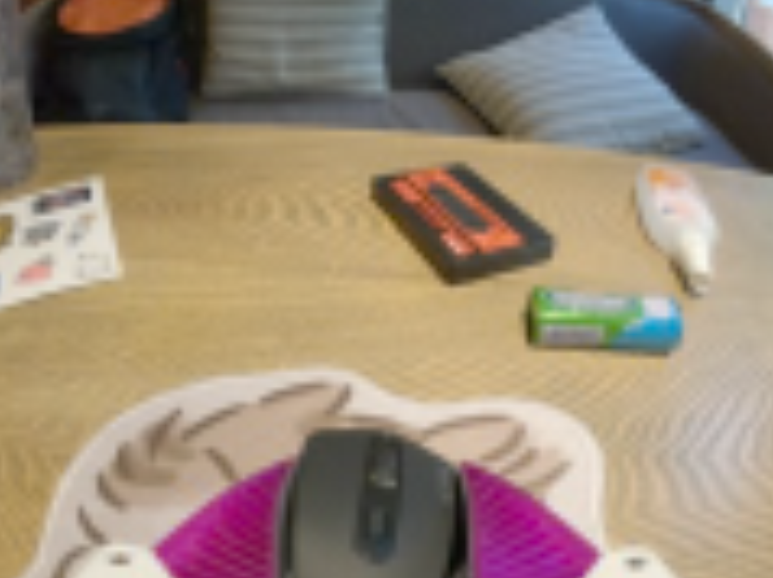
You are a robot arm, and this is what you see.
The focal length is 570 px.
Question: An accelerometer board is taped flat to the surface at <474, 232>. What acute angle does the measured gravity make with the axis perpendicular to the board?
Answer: approx. 1 degree

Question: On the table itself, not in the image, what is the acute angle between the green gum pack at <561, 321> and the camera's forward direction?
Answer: approx. 85 degrees

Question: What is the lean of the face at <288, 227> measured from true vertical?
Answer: approx. 90 degrees

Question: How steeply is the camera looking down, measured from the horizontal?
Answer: approx. 37 degrees

